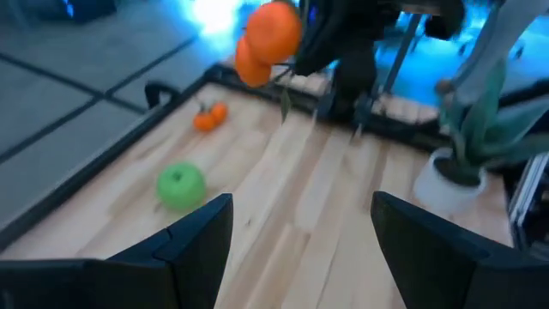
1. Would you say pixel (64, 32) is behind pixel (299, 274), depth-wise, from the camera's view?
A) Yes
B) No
A) Yes
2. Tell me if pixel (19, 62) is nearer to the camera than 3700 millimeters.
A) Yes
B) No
A) Yes
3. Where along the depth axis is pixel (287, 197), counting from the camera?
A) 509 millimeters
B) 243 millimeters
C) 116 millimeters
A) 509 millimeters
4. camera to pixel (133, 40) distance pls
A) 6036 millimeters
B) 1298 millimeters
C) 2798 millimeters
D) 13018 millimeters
C) 2798 millimeters
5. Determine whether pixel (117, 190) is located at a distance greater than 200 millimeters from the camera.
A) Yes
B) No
A) Yes
